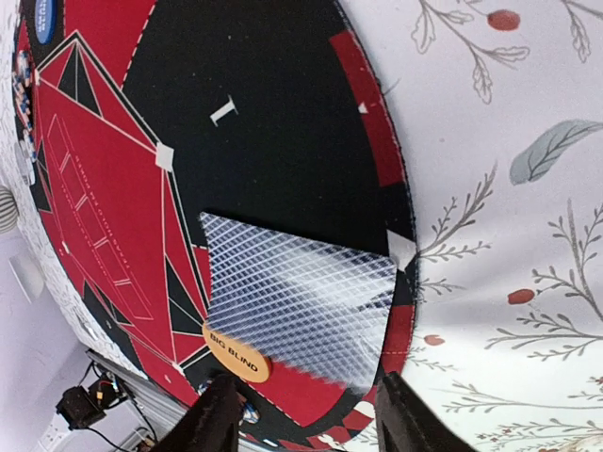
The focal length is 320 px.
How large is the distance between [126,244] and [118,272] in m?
0.05

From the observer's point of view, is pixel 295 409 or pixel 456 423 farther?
pixel 295 409

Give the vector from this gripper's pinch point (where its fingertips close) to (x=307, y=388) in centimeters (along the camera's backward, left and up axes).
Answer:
(-6.2, -0.1, -3.5)

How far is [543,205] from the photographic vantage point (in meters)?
0.07

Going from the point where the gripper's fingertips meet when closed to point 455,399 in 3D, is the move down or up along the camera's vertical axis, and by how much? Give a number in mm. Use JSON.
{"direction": "down", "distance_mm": 21}

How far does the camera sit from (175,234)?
155 millimetres

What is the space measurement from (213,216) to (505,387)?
0.14 metres

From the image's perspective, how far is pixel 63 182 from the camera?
0.749 feet

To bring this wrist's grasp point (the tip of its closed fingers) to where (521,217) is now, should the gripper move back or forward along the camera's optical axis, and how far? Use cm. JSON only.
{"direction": "back", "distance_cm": 2.1}

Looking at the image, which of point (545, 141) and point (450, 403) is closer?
point (545, 141)

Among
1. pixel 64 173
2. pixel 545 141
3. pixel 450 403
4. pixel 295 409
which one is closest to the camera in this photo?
pixel 545 141

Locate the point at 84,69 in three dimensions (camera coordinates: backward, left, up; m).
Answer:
(-0.145, 0.130, 0.092)

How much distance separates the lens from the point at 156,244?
17.1 centimetres

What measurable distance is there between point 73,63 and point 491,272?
0.24 meters

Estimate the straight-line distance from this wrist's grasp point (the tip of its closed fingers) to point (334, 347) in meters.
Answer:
0.04

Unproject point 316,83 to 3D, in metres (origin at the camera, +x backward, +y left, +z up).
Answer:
(-0.086, -0.004, 0.040)

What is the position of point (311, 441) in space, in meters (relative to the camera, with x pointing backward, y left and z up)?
(-0.187, -0.006, -0.149)

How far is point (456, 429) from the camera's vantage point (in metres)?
0.12

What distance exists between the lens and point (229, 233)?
0.427ft

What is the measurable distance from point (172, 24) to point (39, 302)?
0.89m

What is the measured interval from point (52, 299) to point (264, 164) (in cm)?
89.6

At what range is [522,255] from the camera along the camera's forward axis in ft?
0.25

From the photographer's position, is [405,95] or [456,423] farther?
[456,423]

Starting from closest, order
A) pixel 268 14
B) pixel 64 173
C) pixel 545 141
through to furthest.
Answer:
pixel 545 141 < pixel 268 14 < pixel 64 173

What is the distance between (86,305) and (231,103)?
0.42 metres

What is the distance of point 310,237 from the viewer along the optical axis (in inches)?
4.36

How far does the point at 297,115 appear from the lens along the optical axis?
9.3 centimetres
